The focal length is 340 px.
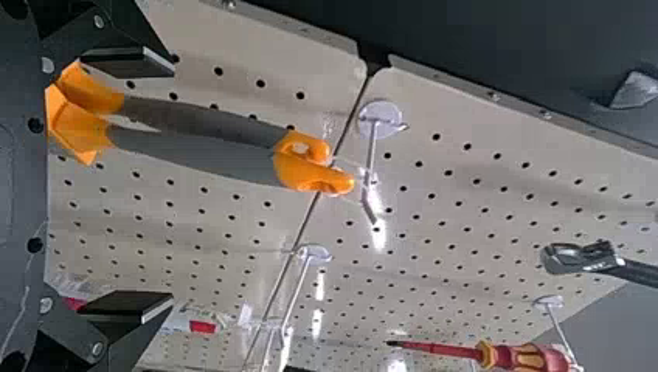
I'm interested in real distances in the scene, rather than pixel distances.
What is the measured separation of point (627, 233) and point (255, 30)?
41.6 cm

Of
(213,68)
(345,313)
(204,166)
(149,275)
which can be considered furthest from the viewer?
(345,313)

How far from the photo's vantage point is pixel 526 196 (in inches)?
12.35

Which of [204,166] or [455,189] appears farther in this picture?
[455,189]

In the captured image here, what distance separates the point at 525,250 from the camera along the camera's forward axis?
1.203 feet

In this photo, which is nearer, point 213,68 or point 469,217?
point 213,68

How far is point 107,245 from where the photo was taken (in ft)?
1.169

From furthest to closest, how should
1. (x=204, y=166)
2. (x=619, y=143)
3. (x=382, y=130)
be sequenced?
(x=619, y=143)
(x=382, y=130)
(x=204, y=166)

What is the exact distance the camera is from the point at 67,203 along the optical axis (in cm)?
31.5

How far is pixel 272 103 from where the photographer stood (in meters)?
0.248

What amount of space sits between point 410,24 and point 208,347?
521 mm

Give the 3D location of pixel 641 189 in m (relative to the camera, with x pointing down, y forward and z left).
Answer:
(0.005, 0.312, -0.293)

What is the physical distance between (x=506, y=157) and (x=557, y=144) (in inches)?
1.61

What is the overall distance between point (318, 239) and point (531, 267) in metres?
0.252

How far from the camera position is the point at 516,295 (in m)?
0.428

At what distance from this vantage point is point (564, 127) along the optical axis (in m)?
0.268

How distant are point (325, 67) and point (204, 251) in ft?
0.800

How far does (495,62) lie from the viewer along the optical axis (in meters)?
0.266

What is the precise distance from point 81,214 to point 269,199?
0.612 ft

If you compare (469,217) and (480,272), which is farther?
(480,272)

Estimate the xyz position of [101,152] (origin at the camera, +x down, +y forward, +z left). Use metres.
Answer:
(-0.027, 0.275, 0.188)

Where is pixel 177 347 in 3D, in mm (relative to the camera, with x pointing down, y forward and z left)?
(253, 515, 234)

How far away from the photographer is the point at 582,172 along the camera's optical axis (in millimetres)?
297
